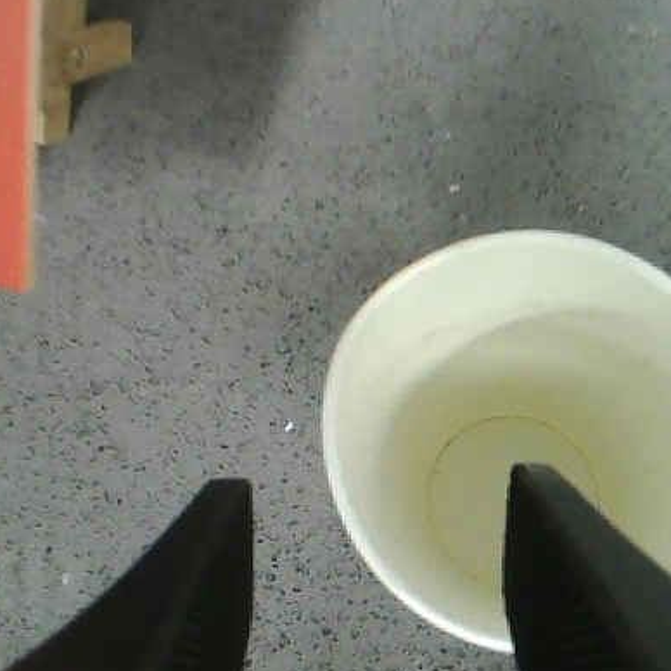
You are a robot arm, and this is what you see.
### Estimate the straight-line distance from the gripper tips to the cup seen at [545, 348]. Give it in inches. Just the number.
4.7

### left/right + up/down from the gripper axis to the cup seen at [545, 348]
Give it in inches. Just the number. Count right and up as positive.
(1.8, -0.8)

